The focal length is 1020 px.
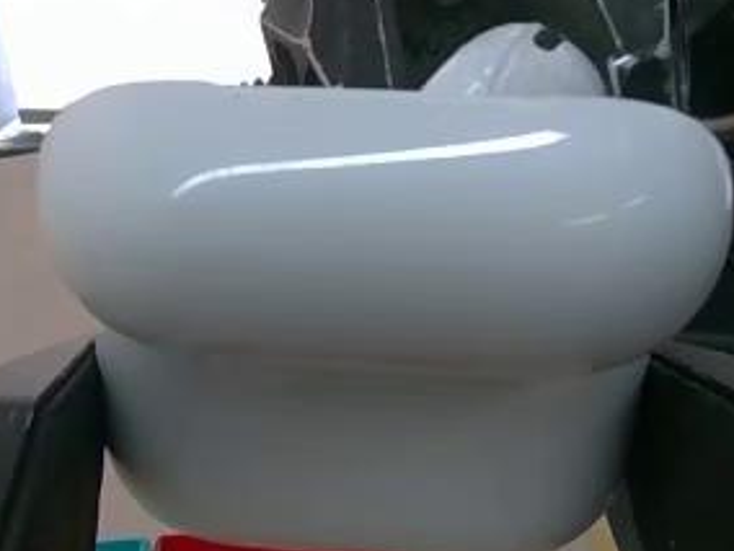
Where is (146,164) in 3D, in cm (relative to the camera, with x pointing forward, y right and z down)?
(7.6, -1.7, -0.8)

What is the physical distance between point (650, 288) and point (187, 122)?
0.119ft

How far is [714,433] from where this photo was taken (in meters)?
0.082

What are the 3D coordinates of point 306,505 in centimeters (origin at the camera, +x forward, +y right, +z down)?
(9.6, -0.6, 2.2)

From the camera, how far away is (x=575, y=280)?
0.075 m

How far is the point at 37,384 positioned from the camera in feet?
0.280

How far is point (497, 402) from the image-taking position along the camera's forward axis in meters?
0.091

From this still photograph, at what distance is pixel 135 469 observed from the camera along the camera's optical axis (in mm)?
98

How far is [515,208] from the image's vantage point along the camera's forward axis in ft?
0.244

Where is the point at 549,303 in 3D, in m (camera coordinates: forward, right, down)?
(0.076, 0.013, 0.002)

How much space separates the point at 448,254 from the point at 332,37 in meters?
0.072

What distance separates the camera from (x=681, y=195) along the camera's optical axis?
2.97 inches

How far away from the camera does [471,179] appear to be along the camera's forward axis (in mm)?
75

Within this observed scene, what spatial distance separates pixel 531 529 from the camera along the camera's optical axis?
0.095 m

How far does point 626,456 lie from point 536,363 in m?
0.022
